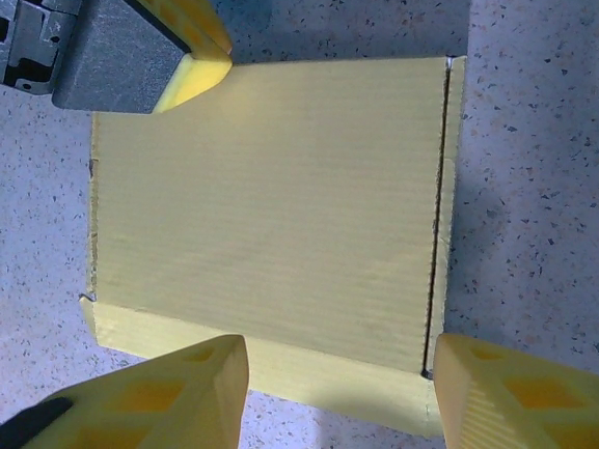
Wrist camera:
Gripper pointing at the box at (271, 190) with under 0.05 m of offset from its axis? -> Yes.
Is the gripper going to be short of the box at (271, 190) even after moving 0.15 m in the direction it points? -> No.
